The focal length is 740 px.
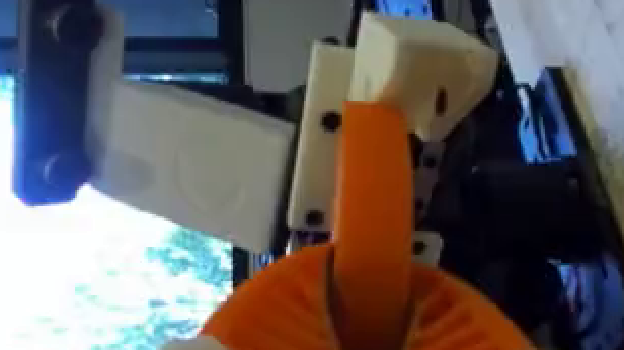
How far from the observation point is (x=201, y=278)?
110.46 inches

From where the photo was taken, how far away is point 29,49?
1.076 ft

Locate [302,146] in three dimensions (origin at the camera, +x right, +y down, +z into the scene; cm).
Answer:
(-0.3, -1.1, 29.4)

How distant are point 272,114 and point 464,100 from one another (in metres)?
0.120

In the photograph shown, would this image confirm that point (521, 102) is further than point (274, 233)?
Yes

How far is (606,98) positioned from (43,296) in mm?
2569

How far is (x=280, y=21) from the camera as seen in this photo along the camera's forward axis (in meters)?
3.296

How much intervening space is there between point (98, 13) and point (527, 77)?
1.140 ft

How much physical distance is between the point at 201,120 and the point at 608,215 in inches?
9.72

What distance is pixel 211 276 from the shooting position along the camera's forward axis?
9.238 ft

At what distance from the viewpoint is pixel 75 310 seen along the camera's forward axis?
2.684 meters

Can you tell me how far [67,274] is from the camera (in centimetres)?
274.2

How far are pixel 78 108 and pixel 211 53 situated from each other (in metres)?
3.126

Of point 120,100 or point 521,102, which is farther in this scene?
point 521,102

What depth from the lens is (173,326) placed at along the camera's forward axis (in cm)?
270.1

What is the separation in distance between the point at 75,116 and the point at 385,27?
0.525 ft

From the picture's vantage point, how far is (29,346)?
8.534 feet

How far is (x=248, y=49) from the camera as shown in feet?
10.608

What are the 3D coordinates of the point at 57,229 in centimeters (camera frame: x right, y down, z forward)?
(-94.2, 20.7, 281.4)

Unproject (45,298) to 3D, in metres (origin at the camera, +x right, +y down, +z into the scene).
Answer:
(-0.949, 0.445, 2.688)

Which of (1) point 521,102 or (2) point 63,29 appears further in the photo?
(1) point 521,102
